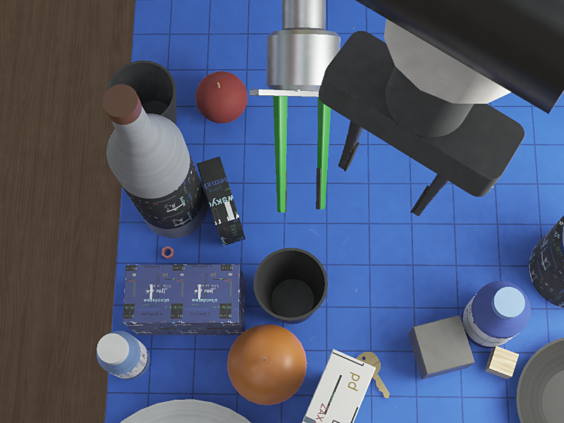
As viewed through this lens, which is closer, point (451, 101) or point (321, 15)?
point (451, 101)

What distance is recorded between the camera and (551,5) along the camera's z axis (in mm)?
356

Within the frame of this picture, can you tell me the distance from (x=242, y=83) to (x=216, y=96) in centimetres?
3.9

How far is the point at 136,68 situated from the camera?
99.8cm

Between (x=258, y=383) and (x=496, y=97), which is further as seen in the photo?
(x=258, y=383)

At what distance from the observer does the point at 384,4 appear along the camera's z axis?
15.92 inches

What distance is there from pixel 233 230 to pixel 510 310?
0.30 meters

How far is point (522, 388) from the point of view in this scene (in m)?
0.93

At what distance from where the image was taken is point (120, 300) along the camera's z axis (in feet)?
3.26

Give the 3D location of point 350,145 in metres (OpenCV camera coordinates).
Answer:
(0.047, -0.045, 0.607)

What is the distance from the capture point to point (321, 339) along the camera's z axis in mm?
974

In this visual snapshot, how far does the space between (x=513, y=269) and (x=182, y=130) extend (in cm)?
41.7

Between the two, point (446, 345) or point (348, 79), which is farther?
point (446, 345)

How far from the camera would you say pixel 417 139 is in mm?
523

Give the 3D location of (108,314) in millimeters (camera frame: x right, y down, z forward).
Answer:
(-334, 198, 1700)

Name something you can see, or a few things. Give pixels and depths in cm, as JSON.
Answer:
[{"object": "box", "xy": [221, 201], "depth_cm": 93.1}]

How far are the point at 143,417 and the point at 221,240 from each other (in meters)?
0.21

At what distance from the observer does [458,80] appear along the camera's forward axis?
1.426 ft
